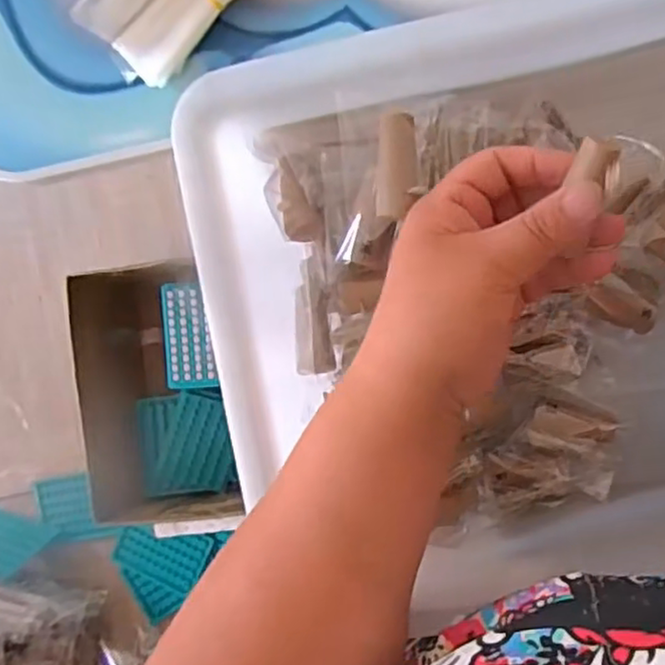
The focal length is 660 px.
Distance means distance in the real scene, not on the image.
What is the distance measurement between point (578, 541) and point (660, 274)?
0.520ft

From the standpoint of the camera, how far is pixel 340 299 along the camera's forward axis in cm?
36.0

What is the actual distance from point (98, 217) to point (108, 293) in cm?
20.9

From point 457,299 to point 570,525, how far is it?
0.180 m

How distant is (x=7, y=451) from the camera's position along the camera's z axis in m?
1.090

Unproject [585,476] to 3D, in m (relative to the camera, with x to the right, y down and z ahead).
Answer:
(0.153, 0.087, 0.374)

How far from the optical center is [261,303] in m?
0.359

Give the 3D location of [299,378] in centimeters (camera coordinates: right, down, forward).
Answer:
(-1.4, 2.6, 38.0)

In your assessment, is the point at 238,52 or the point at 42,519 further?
the point at 42,519

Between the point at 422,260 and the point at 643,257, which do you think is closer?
the point at 422,260

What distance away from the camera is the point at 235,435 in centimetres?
34.6

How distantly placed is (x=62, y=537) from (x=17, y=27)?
800mm

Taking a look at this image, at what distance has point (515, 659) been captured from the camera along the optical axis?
0.754 feet

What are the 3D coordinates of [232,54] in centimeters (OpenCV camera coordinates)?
(-5.0, -15.2, 37.5)

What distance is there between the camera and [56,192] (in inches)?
41.34

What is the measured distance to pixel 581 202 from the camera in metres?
0.251

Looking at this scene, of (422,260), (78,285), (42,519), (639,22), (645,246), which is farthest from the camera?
(42,519)

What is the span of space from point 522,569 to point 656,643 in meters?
0.134

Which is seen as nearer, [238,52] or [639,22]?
[639,22]

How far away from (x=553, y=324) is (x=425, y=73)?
0.156 meters

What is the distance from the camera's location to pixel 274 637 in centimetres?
26.8

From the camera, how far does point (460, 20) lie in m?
0.339

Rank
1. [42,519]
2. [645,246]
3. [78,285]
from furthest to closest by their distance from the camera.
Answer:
[42,519]
[78,285]
[645,246]
